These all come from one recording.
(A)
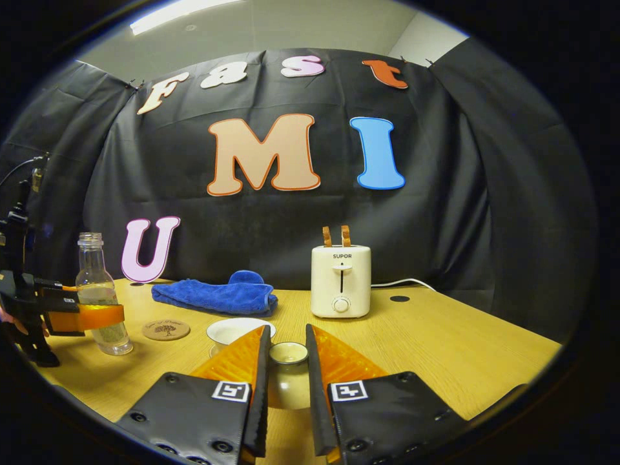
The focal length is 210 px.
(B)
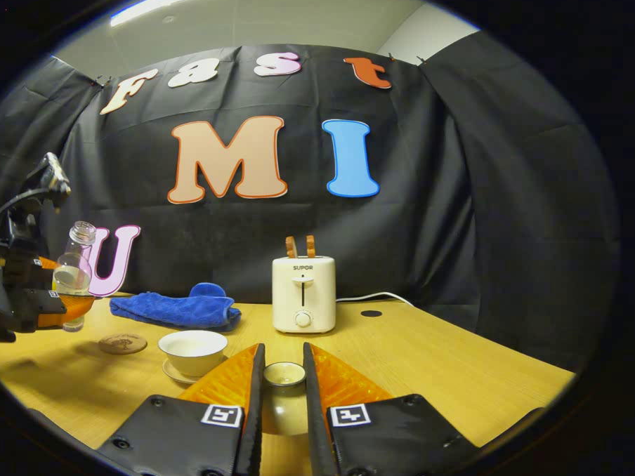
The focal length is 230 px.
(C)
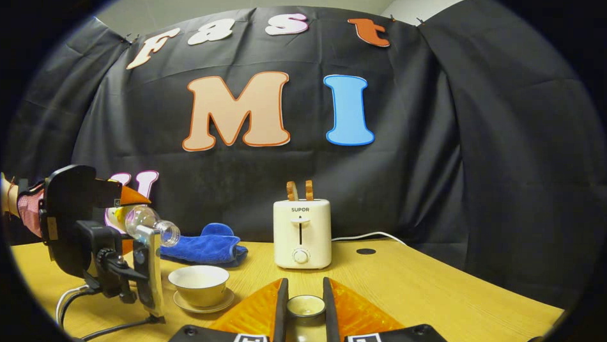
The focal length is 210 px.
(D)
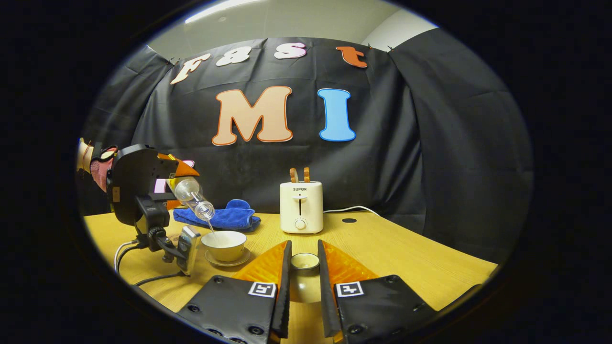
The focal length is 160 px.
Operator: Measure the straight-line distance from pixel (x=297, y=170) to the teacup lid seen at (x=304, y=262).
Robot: ~0.569 m
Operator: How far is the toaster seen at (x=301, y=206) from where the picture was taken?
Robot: ~0.412 m
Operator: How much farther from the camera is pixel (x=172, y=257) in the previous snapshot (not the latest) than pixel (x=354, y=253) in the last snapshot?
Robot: 0.114 m
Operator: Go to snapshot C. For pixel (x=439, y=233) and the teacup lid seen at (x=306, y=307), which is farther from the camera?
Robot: Pixel (x=439, y=233)
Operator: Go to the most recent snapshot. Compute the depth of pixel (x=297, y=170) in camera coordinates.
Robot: ~0.672 m
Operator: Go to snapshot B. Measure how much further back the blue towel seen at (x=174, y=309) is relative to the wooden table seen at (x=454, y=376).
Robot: ~0.220 m
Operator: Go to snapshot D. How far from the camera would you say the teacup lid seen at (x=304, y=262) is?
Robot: ~0.115 m
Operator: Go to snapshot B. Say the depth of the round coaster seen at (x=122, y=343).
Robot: ~0.238 m
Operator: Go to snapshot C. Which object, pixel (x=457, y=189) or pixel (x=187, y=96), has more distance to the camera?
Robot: Pixel (x=187, y=96)
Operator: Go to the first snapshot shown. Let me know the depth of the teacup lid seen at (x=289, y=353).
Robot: ~0.111 m
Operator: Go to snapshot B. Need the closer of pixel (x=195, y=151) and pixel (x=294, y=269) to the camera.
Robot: Pixel (x=294, y=269)
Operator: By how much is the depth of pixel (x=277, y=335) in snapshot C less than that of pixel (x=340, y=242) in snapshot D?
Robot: 0.285 m
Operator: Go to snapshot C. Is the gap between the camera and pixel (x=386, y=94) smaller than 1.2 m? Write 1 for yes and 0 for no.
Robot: 1
